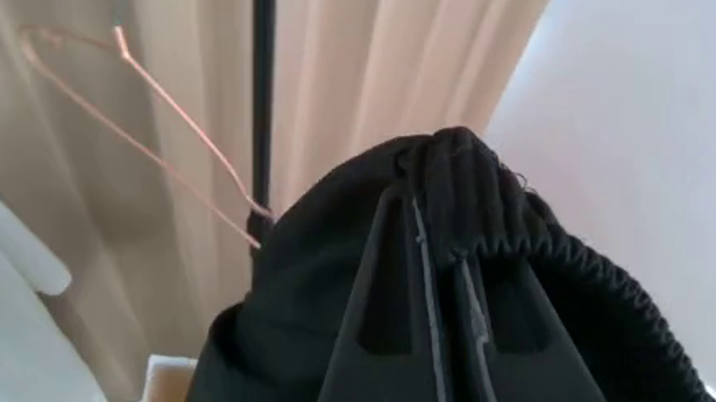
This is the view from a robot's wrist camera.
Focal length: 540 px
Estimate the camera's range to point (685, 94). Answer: The range from the camera to point (685, 94) is 111.6 centimetres.
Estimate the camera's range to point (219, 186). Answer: The range from the camera to point (219, 186) is 94.7 centimetres.
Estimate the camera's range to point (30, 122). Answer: The range from the camera to point (30, 122) is 61.0 centimetres.
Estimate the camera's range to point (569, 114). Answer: The range from the camera to point (569, 114) is 136.6 centimetres.
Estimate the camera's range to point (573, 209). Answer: The range from the camera to point (573, 209) is 148.4 centimetres.
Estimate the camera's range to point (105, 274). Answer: The range from the camera to point (105, 274) is 93.0 centimetres.
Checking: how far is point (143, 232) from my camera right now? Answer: Looking through the camera, point (143, 232) is about 90.1 centimetres away.
